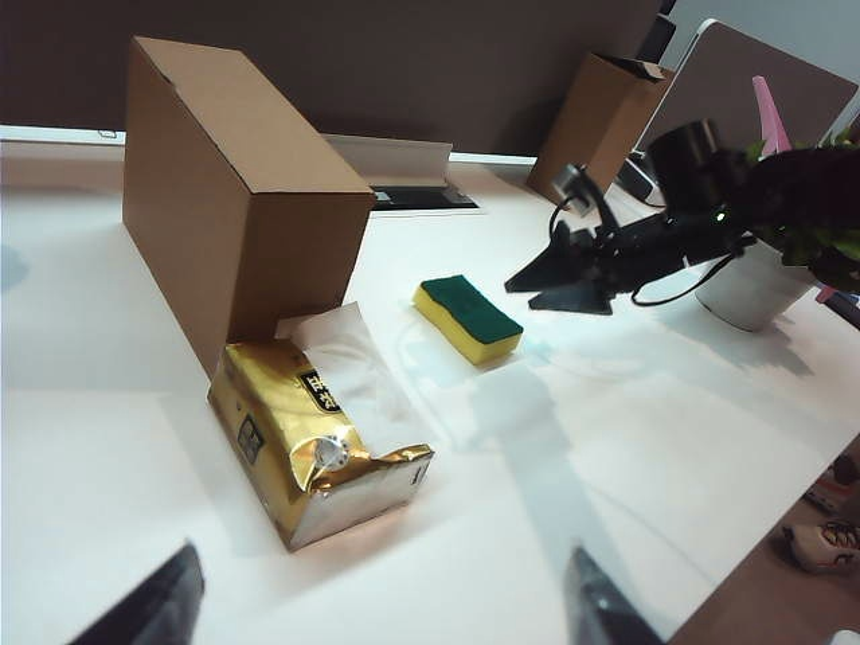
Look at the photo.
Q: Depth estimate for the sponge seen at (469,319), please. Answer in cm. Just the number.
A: 62.0
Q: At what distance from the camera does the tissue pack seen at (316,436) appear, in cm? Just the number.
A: 38.0
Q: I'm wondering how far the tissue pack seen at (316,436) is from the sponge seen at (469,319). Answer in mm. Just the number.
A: 272
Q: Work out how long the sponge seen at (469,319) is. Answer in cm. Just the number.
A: 11.5
